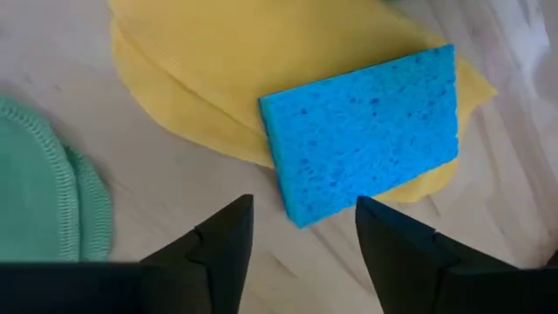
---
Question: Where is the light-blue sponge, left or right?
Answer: right

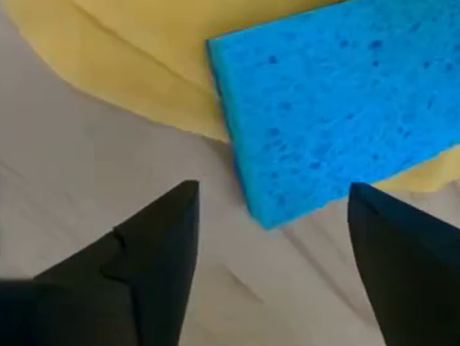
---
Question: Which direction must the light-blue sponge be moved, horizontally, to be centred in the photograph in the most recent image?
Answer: left

